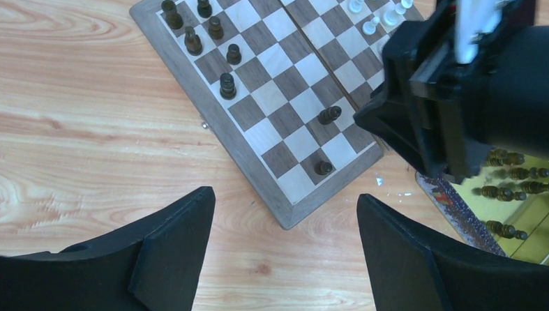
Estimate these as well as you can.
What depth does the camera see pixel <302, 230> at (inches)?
about 13.7 in
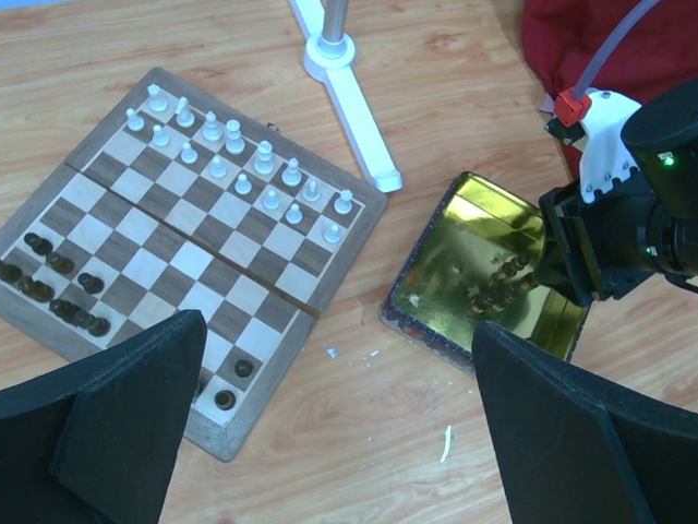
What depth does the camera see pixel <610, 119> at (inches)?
about 13.1 in
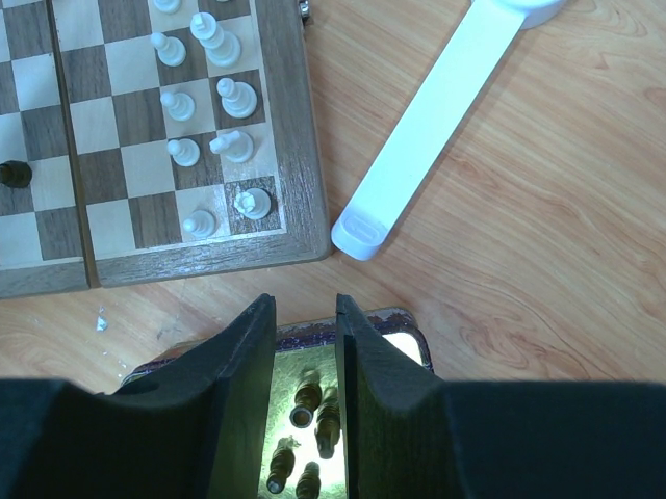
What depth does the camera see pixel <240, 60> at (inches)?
about 10.0 in
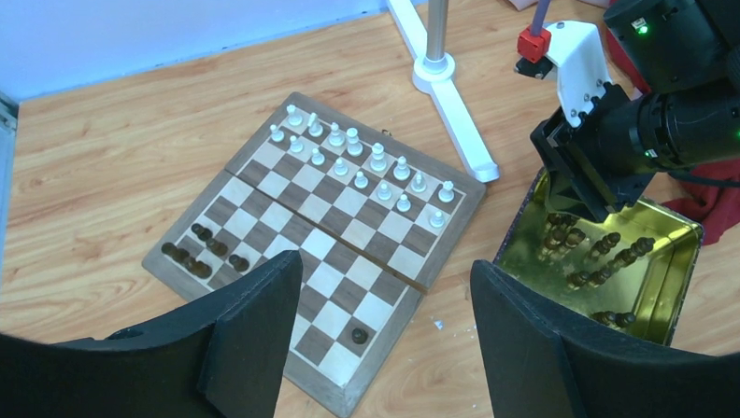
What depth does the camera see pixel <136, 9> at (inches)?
about 21.9 in
